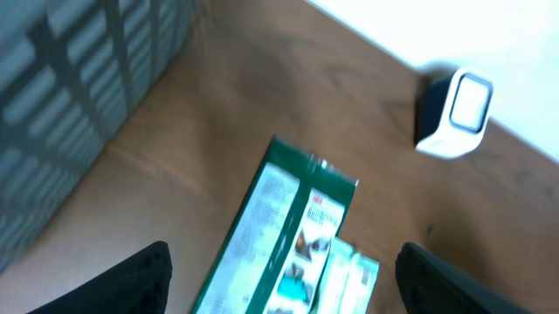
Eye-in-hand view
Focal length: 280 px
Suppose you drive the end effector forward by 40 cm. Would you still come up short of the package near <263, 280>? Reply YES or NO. NO
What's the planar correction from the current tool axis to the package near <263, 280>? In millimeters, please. left: 21 and down: 202
